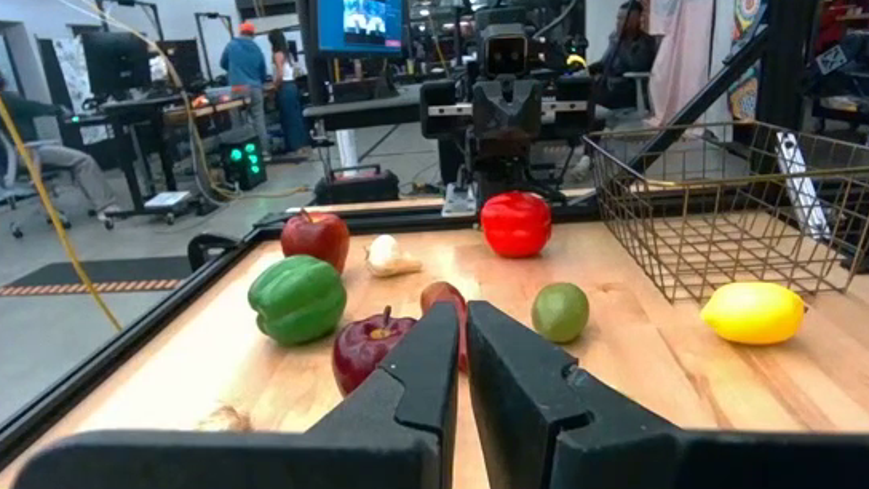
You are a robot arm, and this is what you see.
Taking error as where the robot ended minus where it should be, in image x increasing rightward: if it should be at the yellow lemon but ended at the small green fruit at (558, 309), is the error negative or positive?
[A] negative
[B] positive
A
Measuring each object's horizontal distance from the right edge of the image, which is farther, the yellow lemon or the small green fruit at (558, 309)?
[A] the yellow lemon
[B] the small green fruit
B
